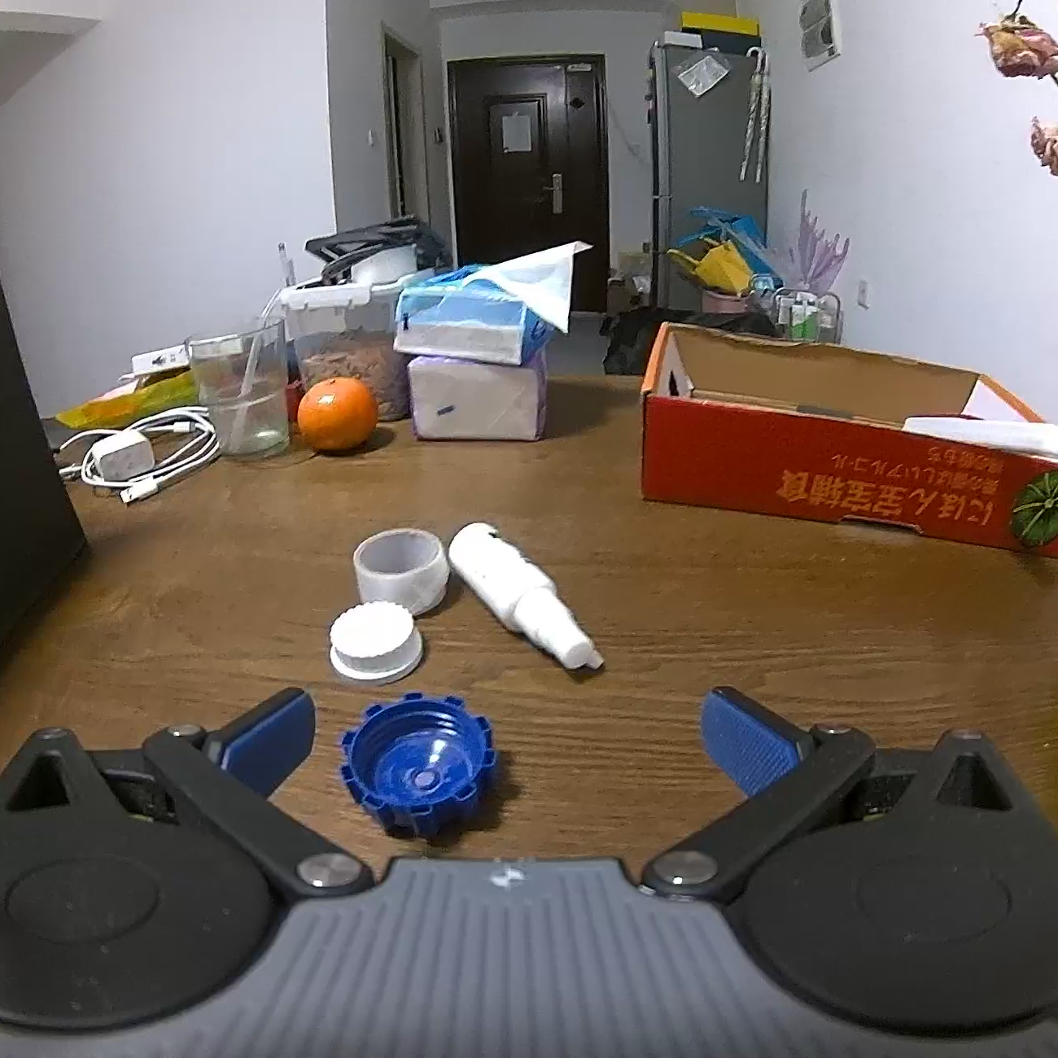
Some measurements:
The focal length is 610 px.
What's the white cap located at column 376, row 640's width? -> My estimate is 1.6 inches.
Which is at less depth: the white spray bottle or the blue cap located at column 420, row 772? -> It's the blue cap.
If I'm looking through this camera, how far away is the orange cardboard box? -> Looks like 13.0 inches.
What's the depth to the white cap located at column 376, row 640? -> The depth is 10.1 inches.
